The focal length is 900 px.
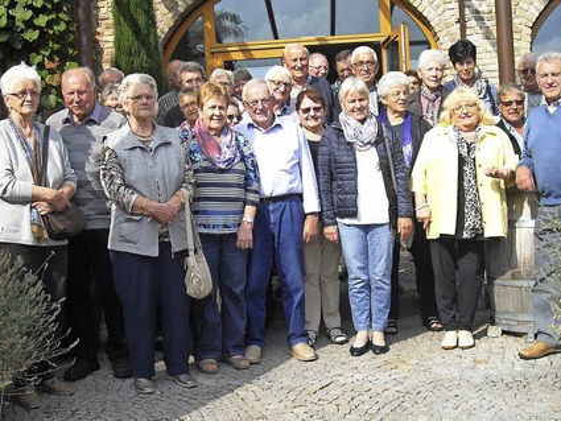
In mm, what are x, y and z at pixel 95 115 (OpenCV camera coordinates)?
(-1247, -642, 6059)

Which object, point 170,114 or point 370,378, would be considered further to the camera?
point 170,114

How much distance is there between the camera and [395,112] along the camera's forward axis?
6.87 meters

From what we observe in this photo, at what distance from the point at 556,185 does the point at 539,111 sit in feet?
1.75

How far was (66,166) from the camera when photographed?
18.2ft

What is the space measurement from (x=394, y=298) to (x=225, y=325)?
1551mm

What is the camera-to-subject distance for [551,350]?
6179mm

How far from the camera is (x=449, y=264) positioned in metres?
6.66

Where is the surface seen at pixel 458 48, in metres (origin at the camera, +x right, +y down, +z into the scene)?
(1.51, -1.38, 7.73)

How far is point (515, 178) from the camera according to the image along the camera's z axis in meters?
6.42

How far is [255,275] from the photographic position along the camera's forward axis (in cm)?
631

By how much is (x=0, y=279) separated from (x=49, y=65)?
250 inches

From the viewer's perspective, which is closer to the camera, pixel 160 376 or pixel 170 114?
pixel 160 376

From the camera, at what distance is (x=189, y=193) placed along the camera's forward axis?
18.6 ft

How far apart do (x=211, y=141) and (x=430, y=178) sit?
165cm

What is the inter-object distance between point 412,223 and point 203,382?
74.7 inches

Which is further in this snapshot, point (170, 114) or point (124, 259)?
point (170, 114)

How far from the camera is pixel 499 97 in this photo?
7.20 m

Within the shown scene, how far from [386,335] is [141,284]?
2.24 meters

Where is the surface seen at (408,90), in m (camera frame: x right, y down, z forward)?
(0.96, -0.90, 6.82)

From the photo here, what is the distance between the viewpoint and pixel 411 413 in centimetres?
501
